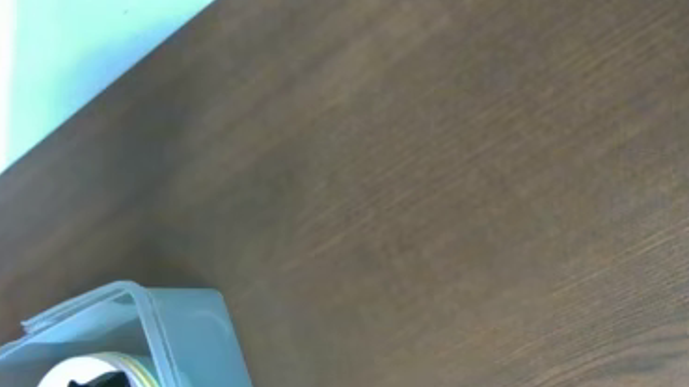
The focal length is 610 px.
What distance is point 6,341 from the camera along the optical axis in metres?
0.62

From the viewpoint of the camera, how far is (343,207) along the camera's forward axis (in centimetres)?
46.7

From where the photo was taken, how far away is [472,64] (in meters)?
0.43

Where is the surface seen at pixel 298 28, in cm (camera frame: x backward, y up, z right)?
(-50.0, 13.4, -3.5)

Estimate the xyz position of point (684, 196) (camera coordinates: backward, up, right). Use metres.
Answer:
(-0.354, -0.002, 0.213)

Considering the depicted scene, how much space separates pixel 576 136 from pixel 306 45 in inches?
9.01

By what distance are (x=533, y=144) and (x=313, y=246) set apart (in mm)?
185

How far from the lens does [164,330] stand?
417mm

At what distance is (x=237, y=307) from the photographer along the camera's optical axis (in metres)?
0.50

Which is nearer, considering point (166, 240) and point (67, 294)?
point (166, 240)

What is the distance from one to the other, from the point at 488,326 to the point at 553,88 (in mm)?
170

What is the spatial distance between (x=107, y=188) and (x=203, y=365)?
0.23 metres

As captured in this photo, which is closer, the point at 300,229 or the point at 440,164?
the point at 440,164

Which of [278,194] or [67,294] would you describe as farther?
[67,294]

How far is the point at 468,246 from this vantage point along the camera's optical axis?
417mm

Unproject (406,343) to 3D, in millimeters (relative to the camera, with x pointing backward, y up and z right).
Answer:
(-432, -107, 46)

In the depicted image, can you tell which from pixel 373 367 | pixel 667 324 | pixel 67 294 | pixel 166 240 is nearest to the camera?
pixel 667 324

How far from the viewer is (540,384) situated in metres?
0.39

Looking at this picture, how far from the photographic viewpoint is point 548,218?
0.39 m

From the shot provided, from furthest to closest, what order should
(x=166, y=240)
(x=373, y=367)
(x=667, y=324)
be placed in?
(x=166, y=240)
(x=373, y=367)
(x=667, y=324)

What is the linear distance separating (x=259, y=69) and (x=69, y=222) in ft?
0.79

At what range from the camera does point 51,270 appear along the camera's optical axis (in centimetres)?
60.4

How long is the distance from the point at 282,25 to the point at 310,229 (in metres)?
0.17
